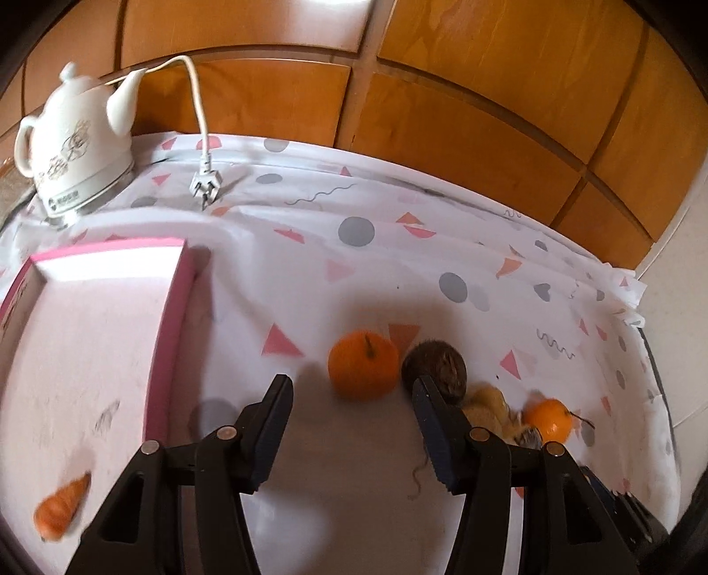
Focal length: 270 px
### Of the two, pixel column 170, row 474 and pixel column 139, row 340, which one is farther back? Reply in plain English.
Between pixel column 170, row 474 and pixel column 139, row 340, the one lying at greater depth is pixel column 139, row 340.

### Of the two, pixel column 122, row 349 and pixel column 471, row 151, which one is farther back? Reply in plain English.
Between pixel column 122, row 349 and pixel column 471, row 151, the one lying at greater depth is pixel column 471, row 151.

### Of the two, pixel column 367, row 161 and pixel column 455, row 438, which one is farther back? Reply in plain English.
Between pixel column 367, row 161 and pixel column 455, row 438, the one lying at greater depth is pixel column 367, row 161.

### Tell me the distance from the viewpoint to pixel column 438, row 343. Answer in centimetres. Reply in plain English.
The distance between the lens and pixel column 438, row 343 is 16.1 cm.

